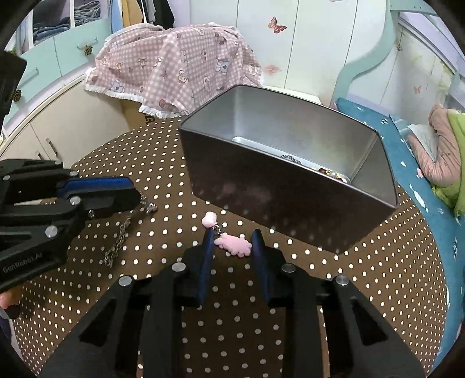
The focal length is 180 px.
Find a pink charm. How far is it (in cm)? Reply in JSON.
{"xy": [236, 246], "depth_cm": 11.9}
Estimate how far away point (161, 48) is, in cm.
46.1
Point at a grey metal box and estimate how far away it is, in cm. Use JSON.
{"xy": [275, 194], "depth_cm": 10.5}
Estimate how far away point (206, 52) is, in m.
0.647
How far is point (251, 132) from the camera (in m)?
0.189
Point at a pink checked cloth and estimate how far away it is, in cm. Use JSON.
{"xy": [173, 70], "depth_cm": 52.2}
